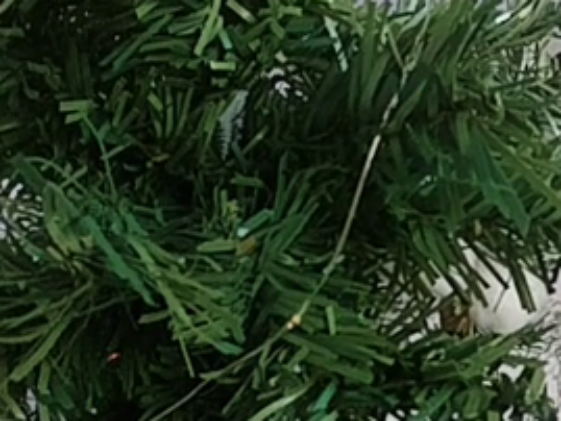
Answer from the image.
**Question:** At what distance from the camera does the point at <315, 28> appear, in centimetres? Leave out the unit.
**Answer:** 13.9

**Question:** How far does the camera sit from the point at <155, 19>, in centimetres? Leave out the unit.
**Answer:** 12.7

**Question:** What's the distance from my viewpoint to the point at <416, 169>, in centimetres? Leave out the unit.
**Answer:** 13.2

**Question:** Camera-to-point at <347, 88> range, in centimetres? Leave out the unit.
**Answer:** 13.4

